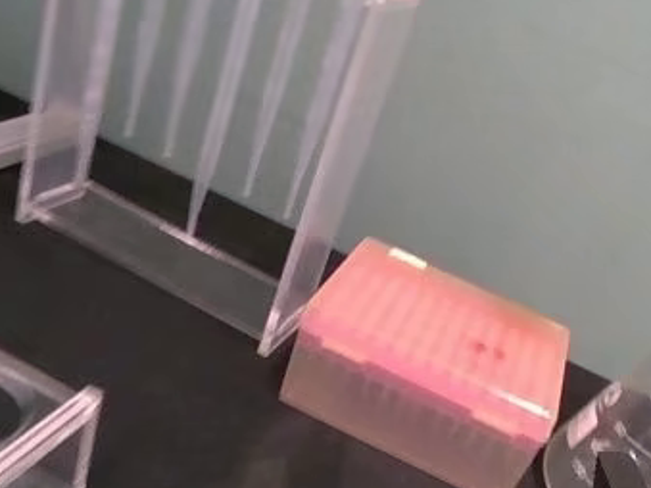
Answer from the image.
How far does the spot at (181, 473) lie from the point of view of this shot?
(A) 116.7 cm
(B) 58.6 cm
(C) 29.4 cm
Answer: (C) 29.4 cm
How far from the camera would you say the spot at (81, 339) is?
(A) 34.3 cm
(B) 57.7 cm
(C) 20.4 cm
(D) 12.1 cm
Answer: (A) 34.3 cm
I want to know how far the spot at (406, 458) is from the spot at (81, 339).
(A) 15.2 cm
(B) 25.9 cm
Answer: (A) 15.2 cm
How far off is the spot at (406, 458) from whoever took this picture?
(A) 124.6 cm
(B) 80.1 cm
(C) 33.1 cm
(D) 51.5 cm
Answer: (C) 33.1 cm
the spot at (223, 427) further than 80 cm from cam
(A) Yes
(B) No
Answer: (B) No
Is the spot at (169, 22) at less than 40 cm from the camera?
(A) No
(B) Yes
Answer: (A) No
